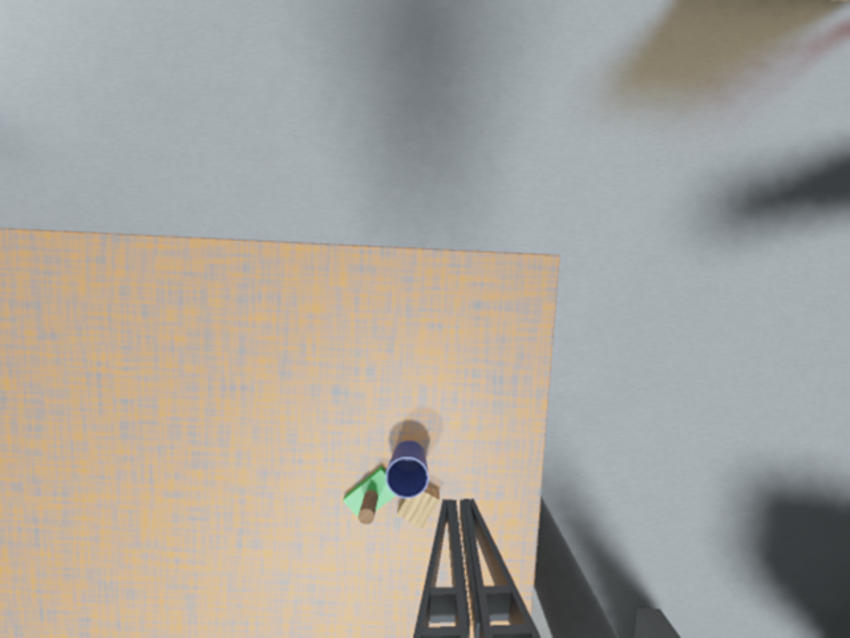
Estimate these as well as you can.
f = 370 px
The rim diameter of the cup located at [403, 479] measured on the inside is 4 centimetres.
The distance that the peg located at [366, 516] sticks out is 4 centimetres.
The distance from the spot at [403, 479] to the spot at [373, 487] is 4 centimetres.
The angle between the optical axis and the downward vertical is 5°.
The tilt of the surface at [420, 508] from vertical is 90°.
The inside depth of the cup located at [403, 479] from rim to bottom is 5 centimetres.
